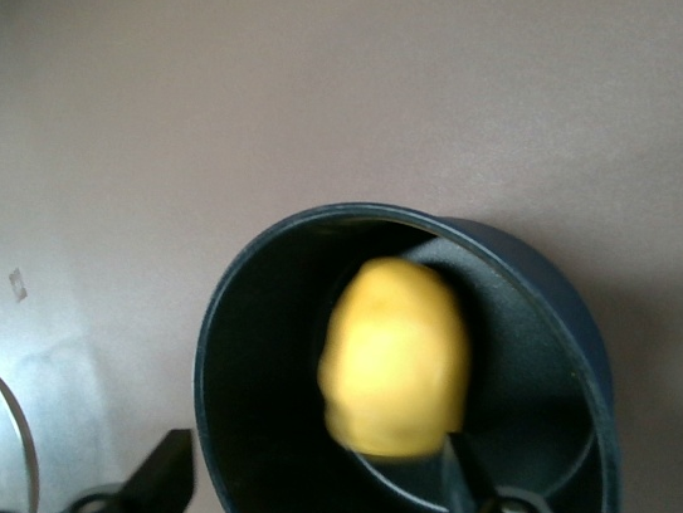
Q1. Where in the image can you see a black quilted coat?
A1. No black quilted coat in view, so I can't say.

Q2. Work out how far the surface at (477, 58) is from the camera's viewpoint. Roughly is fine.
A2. 225 millimeters

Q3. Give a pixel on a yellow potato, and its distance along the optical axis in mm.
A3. (395, 357), 199 millimeters

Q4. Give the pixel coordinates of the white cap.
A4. The camera can't see the white cap from here.

